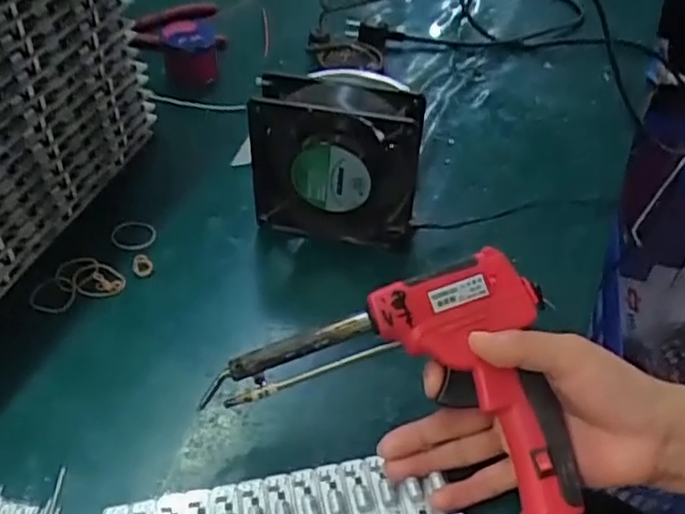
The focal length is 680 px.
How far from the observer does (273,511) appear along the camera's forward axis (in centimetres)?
37.7

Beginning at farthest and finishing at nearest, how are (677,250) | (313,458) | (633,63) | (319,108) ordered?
(677,250)
(633,63)
(319,108)
(313,458)

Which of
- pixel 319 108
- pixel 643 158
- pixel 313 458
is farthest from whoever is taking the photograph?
pixel 643 158

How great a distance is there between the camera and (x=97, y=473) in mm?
392

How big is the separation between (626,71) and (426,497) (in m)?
0.520

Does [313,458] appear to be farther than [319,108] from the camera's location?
No

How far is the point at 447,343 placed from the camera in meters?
0.375

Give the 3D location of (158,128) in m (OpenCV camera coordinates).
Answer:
(-0.173, -0.121, 0.636)

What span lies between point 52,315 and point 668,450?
40.1cm

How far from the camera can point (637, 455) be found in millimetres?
358

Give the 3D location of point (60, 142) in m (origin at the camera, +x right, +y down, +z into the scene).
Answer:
(-0.210, -0.086, 0.505)

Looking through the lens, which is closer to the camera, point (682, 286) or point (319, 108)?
point (319, 108)

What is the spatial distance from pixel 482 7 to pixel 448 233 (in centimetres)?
39.2

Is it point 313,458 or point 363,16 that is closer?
point 313,458

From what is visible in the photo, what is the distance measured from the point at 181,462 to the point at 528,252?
0.322m

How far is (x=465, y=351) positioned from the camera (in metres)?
0.372

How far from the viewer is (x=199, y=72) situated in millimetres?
676

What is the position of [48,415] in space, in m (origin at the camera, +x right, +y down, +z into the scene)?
(-0.182, 0.099, 0.420)

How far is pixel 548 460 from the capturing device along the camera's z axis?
35.8cm

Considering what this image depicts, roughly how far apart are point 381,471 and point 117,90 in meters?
0.367

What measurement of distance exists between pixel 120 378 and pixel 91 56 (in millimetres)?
245

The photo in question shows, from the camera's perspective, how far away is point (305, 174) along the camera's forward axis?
19.60 inches

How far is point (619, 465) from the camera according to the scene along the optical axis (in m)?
0.364
